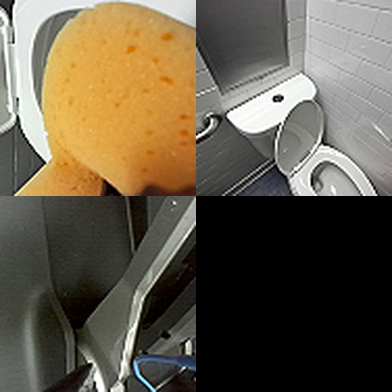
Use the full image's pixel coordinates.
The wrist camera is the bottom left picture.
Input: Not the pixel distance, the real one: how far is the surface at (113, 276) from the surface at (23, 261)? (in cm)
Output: It comes to 16.2 centimetres.
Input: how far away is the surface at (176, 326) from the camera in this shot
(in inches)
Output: Somewhere near 6.0 inches.
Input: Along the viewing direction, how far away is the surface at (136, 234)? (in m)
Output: The depth is 0.357 metres.
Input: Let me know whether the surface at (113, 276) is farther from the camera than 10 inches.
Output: yes
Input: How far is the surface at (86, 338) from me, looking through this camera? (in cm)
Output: 21.9 centimetres.
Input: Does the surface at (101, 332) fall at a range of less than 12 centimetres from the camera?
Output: no
